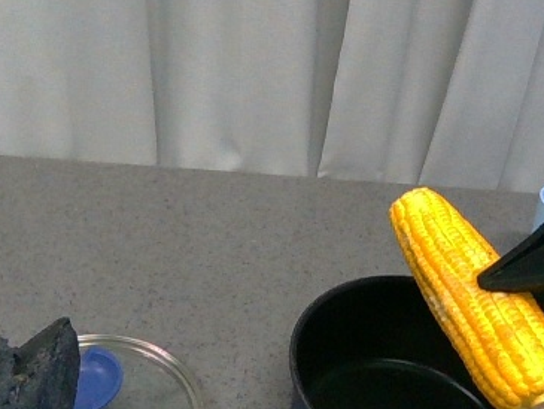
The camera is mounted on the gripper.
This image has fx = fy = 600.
Estimate the distance from the camera to the spot at (x=289, y=103). [cm] Just the number. 68.1
Estimate the distance from the camera to the spot at (x=35, y=391). [cm] Just the number. 8.0
Estimate the distance from the camera to the spot at (x=151, y=36). [cm] Just the number. 66.3
